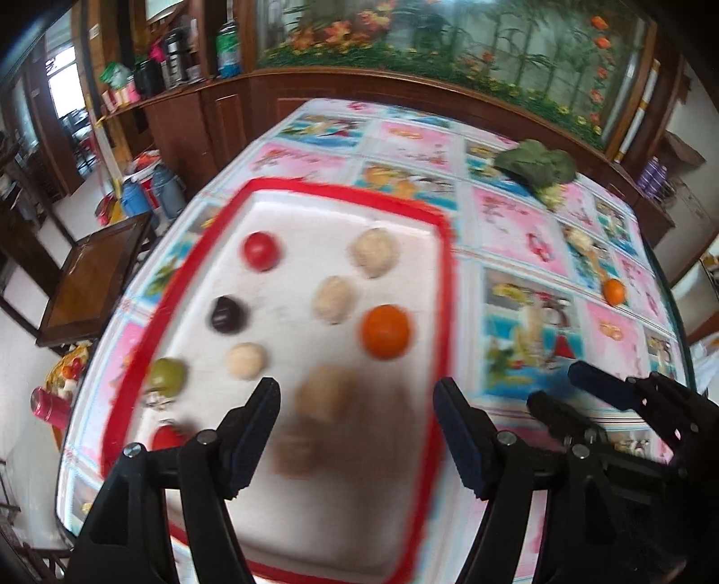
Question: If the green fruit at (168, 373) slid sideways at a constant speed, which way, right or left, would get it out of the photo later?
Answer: right

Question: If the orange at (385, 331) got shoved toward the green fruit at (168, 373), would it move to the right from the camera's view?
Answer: no

